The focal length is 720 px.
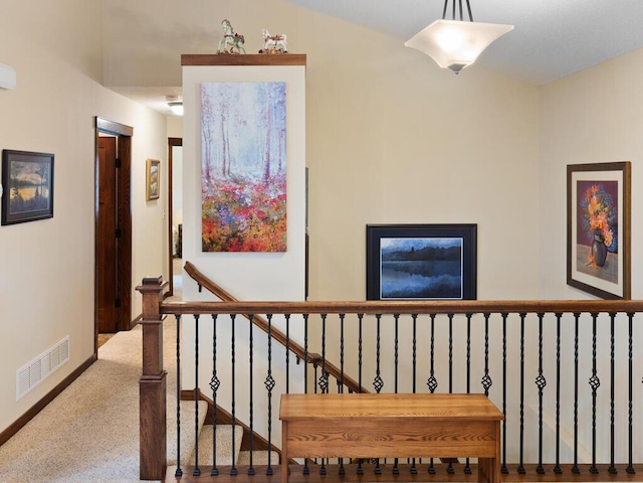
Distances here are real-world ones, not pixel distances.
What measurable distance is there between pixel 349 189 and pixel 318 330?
1.21 meters

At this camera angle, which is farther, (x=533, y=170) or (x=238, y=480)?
(x=533, y=170)

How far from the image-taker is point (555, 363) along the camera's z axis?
586 cm

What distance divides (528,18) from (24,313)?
3.57m

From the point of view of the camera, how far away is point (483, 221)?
6.11 m

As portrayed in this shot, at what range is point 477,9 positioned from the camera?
15.1ft

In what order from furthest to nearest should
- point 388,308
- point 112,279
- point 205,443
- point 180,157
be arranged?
point 180,157
point 112,279
point 205,443
point 388,308

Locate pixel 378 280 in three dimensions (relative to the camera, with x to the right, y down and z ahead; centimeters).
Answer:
(48, 33, 607)

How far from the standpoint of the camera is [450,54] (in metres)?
3.45

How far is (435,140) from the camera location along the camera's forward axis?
6047 millimetres

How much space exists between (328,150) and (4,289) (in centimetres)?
290

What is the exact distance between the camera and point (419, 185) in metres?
6.07

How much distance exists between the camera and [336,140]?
601 centimetres

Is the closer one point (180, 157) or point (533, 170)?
point (533, 170)

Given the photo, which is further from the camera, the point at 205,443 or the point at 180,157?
the point at 180,157

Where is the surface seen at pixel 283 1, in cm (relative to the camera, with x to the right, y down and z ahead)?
(-31, -195, 587)

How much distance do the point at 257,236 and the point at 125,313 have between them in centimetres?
273

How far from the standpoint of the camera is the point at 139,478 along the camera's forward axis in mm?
3436

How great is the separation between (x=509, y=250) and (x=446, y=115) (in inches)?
49.7

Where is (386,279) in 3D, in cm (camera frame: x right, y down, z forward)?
(55, 32, 608)

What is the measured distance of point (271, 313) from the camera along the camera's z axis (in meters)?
3.35

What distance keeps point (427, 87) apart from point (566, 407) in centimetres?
279

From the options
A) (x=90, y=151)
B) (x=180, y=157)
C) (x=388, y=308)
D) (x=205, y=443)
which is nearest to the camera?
(x=388, y=308)
